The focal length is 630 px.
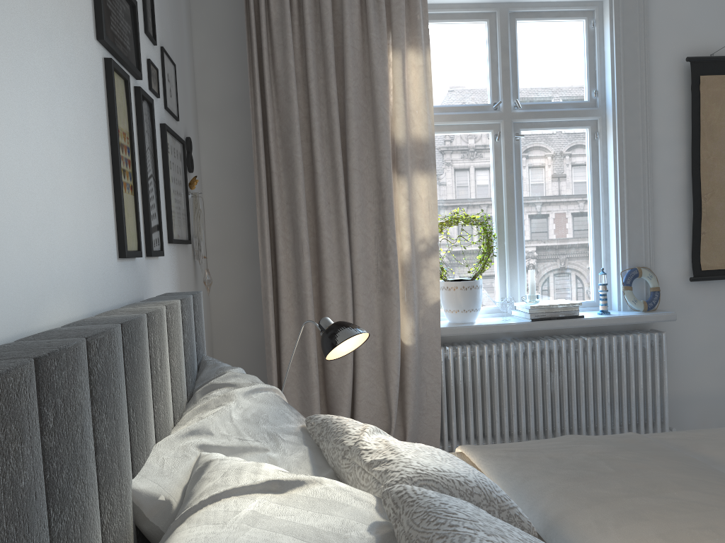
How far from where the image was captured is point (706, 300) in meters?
3.28

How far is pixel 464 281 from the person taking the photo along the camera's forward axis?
3.04 meters

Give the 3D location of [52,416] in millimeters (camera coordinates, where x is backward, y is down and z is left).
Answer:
(-743, 159, 367)

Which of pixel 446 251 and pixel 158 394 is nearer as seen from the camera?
pixel 158 394

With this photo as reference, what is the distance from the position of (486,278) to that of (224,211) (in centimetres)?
138

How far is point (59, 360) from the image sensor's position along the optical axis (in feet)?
2.52

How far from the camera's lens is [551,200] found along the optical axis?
3.30 m

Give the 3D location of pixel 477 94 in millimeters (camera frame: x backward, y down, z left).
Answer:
(-3237, -974, -593)

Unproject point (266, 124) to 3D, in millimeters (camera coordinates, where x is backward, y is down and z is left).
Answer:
(-2855, -721, 436)

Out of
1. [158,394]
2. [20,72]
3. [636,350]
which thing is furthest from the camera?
[636,350]

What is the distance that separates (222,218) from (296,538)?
2263 mm

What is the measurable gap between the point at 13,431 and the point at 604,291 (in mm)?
2928

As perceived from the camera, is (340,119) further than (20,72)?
Yes

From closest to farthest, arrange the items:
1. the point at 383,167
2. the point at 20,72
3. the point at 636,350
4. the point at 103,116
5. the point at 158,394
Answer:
1. the point at 20,72
2. the point at 158,394
3. the point at 103,116
4. the point at 383,167
5. the point at 636,350

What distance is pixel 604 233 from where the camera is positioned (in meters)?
3.29

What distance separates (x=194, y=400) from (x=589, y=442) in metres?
1.07

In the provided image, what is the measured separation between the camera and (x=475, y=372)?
305cm

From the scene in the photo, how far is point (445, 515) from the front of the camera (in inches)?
36.8

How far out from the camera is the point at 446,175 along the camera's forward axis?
128 inches

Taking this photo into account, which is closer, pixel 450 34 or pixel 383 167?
pixel 383 167

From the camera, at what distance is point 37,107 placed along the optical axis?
1.15 m

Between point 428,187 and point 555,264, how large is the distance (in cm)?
90

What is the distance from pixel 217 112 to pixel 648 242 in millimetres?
2252
